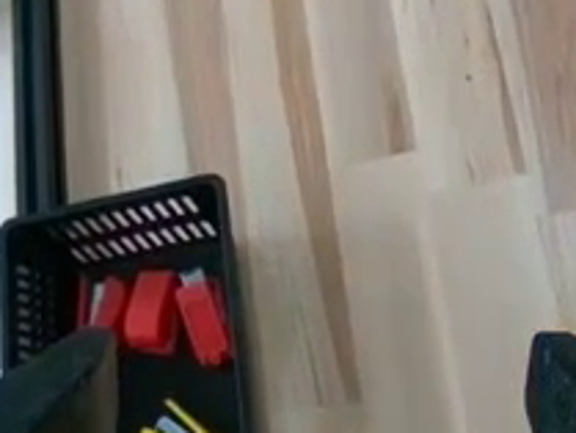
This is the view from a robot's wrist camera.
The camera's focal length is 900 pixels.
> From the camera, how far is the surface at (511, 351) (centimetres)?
Its depth is about 38.9 cm.
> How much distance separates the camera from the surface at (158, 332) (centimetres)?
I'd say 41.0 cm.
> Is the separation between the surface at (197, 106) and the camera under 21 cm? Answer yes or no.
no
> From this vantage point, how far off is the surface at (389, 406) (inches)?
I'd estimate 15.6 in.
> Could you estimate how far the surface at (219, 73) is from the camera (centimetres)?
The depth is 47.3 cm.
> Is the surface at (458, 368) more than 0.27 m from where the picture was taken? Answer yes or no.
yes
